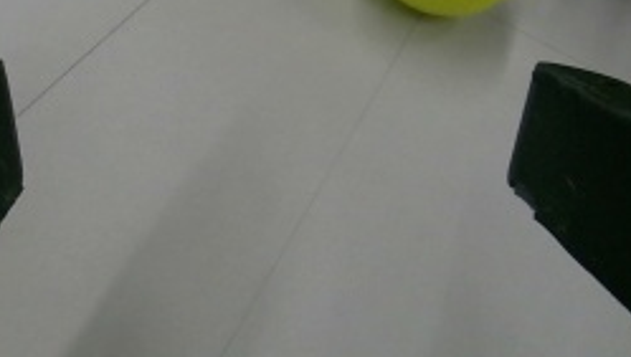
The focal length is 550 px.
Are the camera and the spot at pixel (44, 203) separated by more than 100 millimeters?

Yes

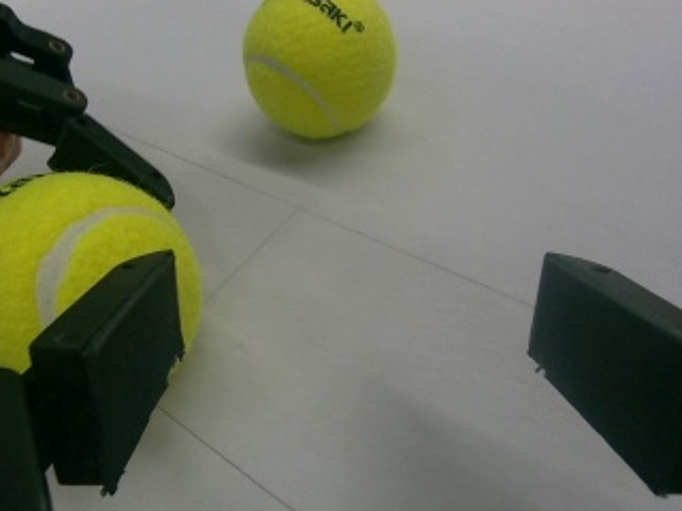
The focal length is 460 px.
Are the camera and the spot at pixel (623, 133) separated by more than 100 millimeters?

Yes

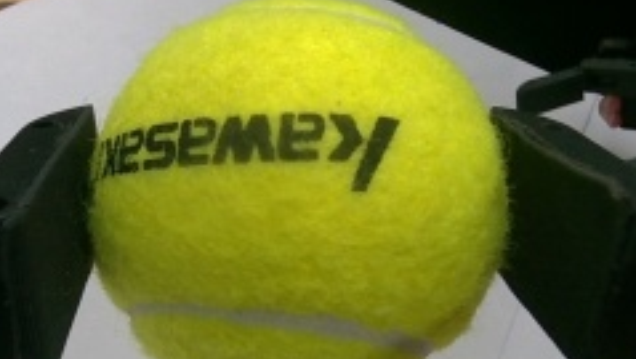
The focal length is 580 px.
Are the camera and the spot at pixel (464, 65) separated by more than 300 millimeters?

Yes

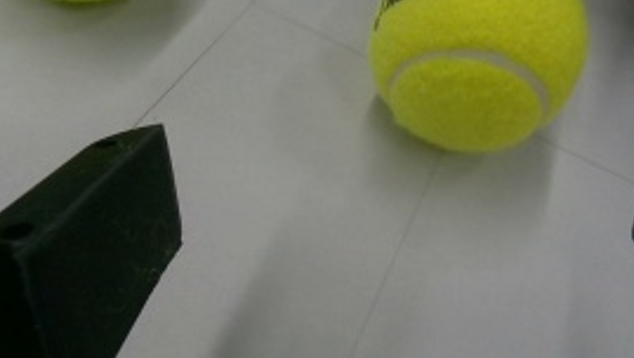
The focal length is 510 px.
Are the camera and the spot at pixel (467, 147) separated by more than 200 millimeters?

No

